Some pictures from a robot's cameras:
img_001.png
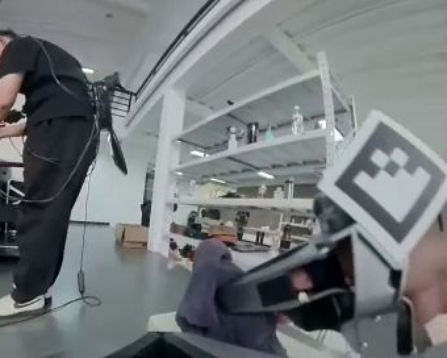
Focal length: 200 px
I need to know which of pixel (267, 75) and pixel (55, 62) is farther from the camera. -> pixel (267, 75)
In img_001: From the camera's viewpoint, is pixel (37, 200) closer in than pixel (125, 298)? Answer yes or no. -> yes
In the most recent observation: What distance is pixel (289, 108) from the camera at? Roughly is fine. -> about 1.8 m
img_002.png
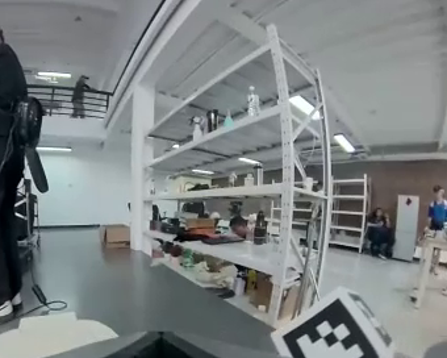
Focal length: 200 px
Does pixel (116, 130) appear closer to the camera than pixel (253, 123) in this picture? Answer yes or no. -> no
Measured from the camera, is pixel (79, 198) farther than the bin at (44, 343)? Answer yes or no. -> yes
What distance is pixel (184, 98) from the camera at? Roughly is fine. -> about 3.6 m
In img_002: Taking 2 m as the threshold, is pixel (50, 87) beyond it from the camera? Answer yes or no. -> yes
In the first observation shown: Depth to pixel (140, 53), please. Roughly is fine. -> about 5.4 m
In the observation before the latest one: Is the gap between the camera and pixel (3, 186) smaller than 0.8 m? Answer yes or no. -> no
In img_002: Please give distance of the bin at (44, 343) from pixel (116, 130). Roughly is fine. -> about 4.8 m
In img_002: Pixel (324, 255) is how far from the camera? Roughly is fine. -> about 1.4 m
